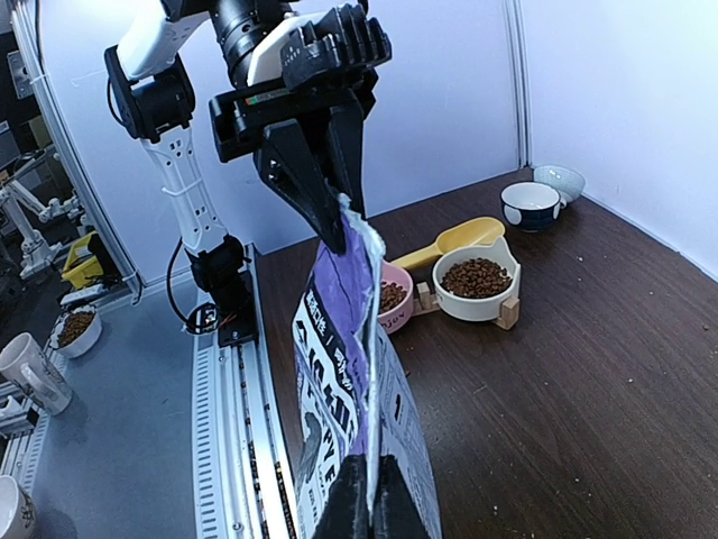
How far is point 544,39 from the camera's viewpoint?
685mm

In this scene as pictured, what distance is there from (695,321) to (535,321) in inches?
10.16

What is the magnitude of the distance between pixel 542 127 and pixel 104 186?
1007 mm

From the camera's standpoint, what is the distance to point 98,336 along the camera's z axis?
65.6cm

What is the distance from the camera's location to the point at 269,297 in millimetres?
667

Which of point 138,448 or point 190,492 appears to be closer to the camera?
point 190,492

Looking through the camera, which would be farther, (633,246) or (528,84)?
(528,84)

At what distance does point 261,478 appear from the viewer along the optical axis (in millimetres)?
384

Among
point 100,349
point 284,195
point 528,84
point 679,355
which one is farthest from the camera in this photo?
point 528,84

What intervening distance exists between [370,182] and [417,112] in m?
0.192

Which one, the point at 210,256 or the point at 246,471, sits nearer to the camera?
the point at 246,471

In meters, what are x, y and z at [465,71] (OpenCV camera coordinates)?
(0.231, -0.449, 0.777)

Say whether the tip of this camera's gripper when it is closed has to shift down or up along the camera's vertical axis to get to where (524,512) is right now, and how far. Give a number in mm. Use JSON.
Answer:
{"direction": "down", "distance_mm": 186}

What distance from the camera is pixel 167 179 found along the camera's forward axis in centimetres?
46.2

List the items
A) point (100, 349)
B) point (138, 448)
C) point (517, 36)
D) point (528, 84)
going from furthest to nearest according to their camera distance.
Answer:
point (528, 84), point (517, 36), point (100, 349), point (138, 448)

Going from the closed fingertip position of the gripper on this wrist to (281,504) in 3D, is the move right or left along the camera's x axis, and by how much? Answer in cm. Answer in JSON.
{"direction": "left", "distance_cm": 9.3}

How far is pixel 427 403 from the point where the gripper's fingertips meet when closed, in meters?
0.364

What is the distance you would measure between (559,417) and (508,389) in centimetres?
7.2

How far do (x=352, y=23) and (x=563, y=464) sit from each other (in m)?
0.420

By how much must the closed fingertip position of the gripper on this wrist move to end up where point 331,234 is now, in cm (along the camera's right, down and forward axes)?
(-2.0, -7.3, 11.8)

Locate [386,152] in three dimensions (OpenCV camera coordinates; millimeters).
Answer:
(49, -255, 823)

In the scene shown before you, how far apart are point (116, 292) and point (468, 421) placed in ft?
2.731

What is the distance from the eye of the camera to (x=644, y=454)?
11.75 inches

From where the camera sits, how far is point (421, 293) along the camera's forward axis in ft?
1.763

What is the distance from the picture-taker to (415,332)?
1.731ft

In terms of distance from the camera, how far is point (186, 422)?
0.465m

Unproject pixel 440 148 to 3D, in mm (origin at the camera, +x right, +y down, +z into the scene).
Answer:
(179, -277, 857)
